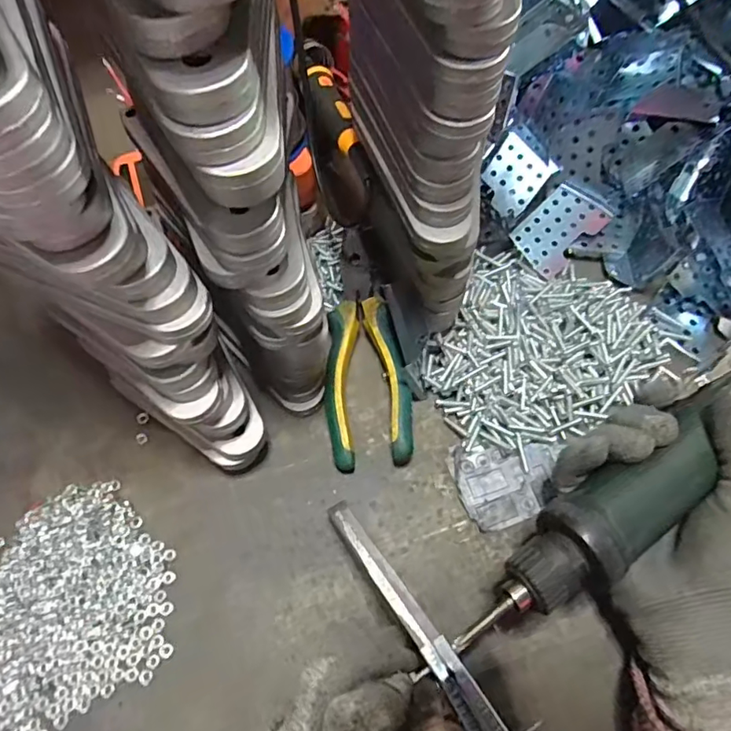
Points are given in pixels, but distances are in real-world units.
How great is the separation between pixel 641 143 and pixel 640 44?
69mm

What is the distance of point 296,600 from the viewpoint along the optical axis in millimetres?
293

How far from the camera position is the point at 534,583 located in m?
0.227

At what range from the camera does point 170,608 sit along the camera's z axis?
0.290 meters

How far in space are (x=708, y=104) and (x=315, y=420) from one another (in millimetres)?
334

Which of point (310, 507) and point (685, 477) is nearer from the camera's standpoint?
point (685, 477)

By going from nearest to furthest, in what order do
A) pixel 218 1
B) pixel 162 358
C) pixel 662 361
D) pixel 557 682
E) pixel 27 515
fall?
pixel 218 1, pixel 162 358, pixel 557 682, pixel 27 515, pixel 662 361

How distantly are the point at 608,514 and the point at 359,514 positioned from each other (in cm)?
13.8

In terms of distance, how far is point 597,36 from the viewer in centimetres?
38.1

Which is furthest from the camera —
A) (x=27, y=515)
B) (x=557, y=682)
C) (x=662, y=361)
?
(x=662, y=361)

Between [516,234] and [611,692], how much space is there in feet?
0.943

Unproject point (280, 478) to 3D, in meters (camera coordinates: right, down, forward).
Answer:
(-0.052, 0.069, 0.324)

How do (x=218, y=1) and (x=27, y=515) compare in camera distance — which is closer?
(x=218, y=1)

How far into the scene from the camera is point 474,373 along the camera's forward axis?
33.5 centimetres

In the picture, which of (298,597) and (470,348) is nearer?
(298,597)

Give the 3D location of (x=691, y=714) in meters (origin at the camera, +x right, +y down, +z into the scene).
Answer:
(0.147, 0.157, 0.237)

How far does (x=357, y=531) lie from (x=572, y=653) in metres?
0.131

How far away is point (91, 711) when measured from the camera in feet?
0.882

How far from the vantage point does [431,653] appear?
0.219m

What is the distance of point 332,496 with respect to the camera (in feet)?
1.045

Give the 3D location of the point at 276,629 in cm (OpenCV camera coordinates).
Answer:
(-4.8, 14.3, 28.5)

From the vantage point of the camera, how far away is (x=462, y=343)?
34.5 centimetres

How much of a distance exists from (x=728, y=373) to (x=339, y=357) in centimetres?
21.8
